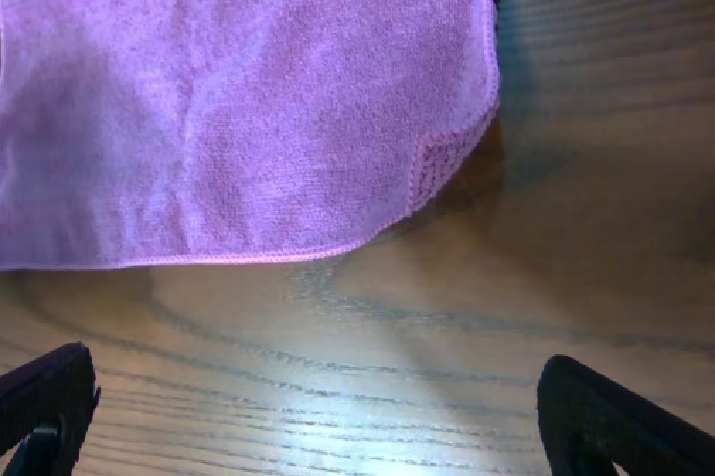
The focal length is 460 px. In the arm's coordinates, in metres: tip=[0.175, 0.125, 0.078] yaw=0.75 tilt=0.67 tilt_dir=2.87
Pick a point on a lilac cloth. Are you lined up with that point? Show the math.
Lilac cloth: pixel (244, 106)
Where the gripper would land if it went straight down: (406, 337)
Error right in the image ≈ -0.072 m
Error up in the image ≈ 0.101 m
Image right, in the arm's axes = (cos(yaw), sin(yaw)) = (cos(0.75), sin(0.75)) = (0.732, 0.682)
Image up, in the arm's axes = (-sin(yaw), cos(yaw)) = (-0.682, 0.732)
Move = error right × image right + error up × image up = -0.072 × (0.732, 0.682) + 0.101 × (-0.682, 0.732) = (-0.122, 0.025) m
New position = tip + move = (0.175, 0.125) + (-0.122, 0.025) = (0.053, 0.150) m
Distance to move = √((-0.122)² + 0.025²) = 0.125 m
Lined up (within 0.02 m)? 0.125 ≥ 0.02, so no
